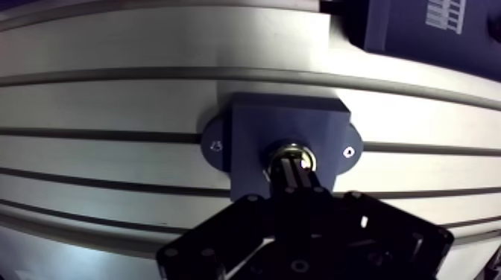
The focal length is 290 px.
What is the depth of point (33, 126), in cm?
20.7
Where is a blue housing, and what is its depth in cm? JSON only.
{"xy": [287, 123], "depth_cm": 17.6}
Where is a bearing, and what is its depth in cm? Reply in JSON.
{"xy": [289, 147], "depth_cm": 17.7}
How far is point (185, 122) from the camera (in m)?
0.203
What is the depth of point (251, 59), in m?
0.180
